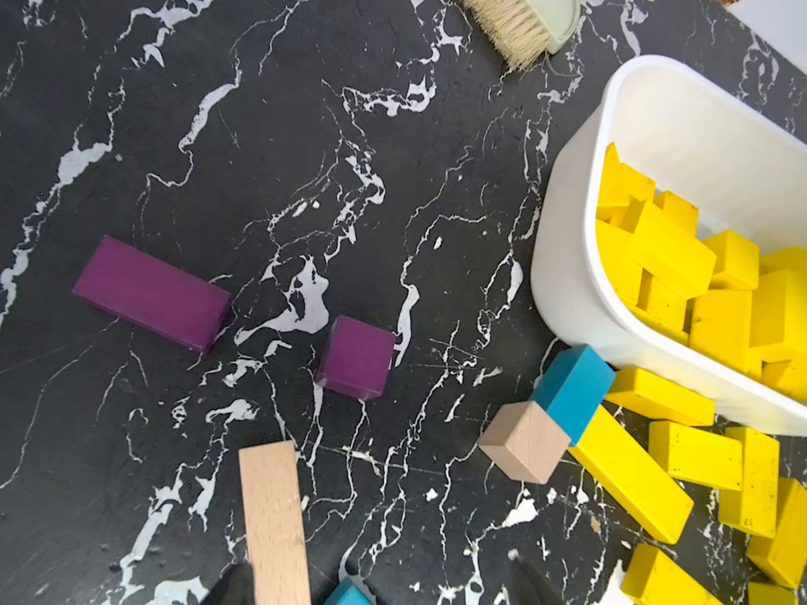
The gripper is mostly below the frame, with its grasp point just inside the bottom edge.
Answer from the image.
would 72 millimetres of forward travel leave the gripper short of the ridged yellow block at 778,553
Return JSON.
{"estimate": true}
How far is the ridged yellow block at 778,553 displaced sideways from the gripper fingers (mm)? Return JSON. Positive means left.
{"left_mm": -247}
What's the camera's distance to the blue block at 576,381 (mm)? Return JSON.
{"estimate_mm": 227}
